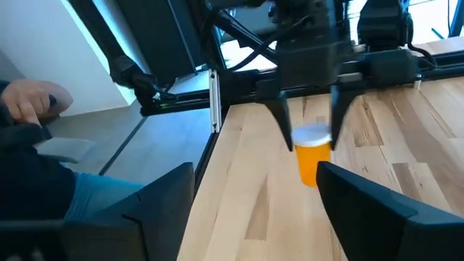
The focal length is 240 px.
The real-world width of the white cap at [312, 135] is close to 4.1 centimetres.
